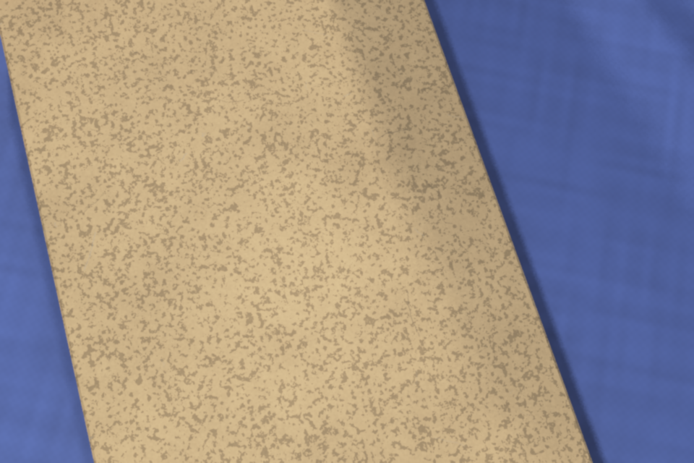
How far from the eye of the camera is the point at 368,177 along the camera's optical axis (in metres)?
0.261

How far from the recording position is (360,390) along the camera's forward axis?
0.798 ft

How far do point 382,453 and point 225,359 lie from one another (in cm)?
5.0

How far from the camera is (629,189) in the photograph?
0.287 metres

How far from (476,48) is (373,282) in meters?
0.097

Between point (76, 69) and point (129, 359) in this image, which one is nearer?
point (129, 359)

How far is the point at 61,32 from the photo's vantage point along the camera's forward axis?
26.9 centimetres

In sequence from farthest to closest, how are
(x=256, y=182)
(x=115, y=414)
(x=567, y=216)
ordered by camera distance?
1. (x=567, y=216)
2. (x=256, y=182)
3. (x=115, y=414)

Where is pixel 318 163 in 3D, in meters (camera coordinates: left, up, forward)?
(0.008, 0.020, 0.261)

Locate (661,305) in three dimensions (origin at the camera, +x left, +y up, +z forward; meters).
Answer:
(-0.099, -0.023, 0.277)

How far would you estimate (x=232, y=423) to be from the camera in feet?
0.785

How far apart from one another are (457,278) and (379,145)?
46 millimetres

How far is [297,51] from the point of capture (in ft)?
0.889

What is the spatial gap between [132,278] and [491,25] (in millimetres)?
148

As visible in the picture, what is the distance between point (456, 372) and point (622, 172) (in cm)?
9.4

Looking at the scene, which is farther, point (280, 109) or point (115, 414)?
point (280, 109)

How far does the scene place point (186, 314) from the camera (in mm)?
247

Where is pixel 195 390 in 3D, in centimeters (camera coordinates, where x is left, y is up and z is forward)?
(4.1, -4.3, 24.1)

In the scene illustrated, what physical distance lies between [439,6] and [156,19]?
0.097 metres

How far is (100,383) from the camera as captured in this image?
0.241m

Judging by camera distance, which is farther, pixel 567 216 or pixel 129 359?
pixel 567 216

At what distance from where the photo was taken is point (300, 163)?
261mm

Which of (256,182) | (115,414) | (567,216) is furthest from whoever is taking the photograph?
(567,216)
